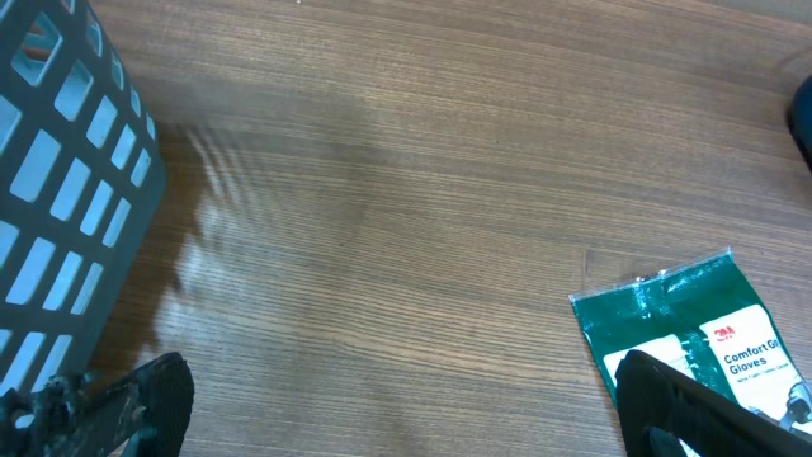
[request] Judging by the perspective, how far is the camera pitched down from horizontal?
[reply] Approx. 70°.
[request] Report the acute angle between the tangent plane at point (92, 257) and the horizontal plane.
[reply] Approx. 82°.
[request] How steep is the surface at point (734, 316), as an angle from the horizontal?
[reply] Approx. 17°.
